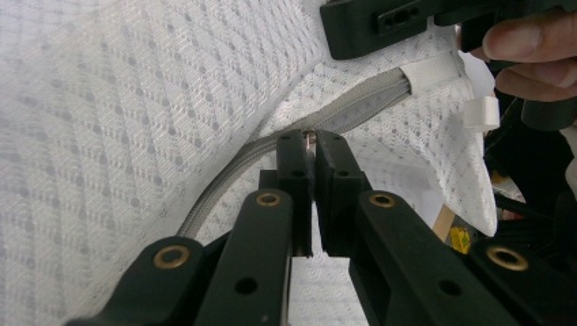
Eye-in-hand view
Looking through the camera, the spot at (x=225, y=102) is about 12.2 cm away.
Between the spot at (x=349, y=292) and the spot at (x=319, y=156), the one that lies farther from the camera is the spot at (x=349, y=292).
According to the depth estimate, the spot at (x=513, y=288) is 5.2 cm from the camera.
